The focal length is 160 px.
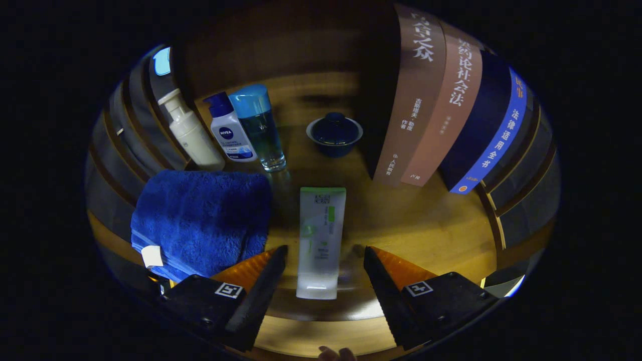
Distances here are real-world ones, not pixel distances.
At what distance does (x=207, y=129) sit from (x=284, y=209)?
28.8 centimetres

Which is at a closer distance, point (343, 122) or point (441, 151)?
point (441, 151)

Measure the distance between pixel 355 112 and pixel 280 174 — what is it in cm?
19.2

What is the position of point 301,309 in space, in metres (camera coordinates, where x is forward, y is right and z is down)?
(0.124, -0.024, 0.148)

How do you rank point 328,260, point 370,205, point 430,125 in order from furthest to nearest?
point 370,205 → point 328,260 → point 430,125

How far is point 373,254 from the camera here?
125 millimetres

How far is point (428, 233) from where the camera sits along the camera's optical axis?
0.170m

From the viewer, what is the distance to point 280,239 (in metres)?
0.172

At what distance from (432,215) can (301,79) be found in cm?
30.7

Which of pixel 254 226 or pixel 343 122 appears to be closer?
pixel 254 226

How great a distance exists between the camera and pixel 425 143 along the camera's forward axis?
141 mm

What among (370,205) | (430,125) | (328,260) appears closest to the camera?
(430,125)

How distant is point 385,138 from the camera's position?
14.5 cm

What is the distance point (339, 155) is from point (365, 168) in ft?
0.144

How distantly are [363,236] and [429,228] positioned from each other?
0.296 ft

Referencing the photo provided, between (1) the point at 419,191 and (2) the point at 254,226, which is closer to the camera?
(2) the point at 254,226

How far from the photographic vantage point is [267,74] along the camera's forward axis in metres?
0.198

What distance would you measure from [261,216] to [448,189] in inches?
10.56

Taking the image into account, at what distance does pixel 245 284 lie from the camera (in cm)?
7.8

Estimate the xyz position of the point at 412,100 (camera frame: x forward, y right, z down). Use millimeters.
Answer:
(102, 71, -81)

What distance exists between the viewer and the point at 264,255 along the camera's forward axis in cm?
12.6

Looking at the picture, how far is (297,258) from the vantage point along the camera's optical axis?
16.0 cm

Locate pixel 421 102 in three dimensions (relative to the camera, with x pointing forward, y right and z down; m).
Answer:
(0.101, 0.080, -0.080)
